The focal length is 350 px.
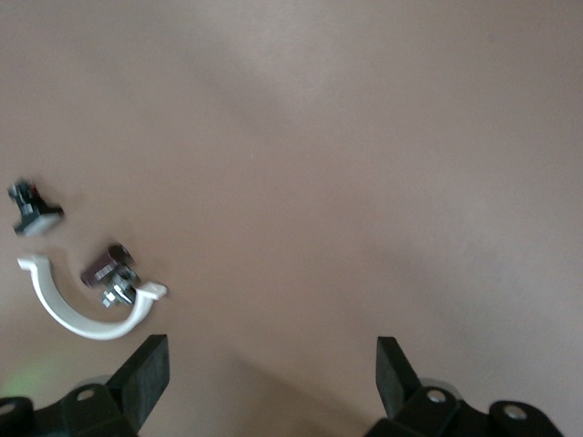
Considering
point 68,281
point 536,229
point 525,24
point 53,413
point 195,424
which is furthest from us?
point 195,424

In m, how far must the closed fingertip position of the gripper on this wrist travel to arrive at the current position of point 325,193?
0.25

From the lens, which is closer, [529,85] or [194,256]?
[529,85]

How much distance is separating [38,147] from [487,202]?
0.53 m

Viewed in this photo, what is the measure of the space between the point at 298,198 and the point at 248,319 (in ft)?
0.56

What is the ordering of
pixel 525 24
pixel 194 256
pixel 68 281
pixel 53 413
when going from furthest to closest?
pixel 68 281, pixel 194 256, pixel 525 24, pixel 53 413

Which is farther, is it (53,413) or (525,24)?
(525,24)

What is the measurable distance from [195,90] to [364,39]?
0.19m

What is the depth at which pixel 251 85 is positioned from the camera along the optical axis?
0.38 m

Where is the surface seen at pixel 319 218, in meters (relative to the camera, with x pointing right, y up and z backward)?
(0.028, 0.004, -0.401)

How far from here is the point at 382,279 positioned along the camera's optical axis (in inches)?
16.09

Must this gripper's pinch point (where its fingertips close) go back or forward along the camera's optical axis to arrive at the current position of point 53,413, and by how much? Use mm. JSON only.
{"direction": "back", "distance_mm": 60}

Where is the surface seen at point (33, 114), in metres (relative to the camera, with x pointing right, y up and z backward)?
(-0.316, 0.131, -0.424)

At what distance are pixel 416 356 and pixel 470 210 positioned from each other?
7.39 inches

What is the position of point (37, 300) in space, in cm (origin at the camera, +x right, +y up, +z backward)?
(-36.6, -11.2, -49.8)

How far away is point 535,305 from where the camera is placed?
1.272ft

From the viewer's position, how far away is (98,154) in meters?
0.42

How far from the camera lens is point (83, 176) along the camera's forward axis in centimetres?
43.5

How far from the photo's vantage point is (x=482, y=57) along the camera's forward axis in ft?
1.09

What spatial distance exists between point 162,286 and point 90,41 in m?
0.30

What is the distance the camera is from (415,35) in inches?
13.30

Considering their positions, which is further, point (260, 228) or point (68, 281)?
point (68, 281)

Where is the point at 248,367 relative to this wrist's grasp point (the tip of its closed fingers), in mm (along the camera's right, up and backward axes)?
(-51, -132, -306)

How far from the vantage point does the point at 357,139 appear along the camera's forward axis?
0.37 m

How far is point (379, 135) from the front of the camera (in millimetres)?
367

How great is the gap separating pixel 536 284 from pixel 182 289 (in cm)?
41.5

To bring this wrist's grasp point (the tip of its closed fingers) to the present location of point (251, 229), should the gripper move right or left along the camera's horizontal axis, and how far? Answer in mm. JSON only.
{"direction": "left", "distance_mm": 40}
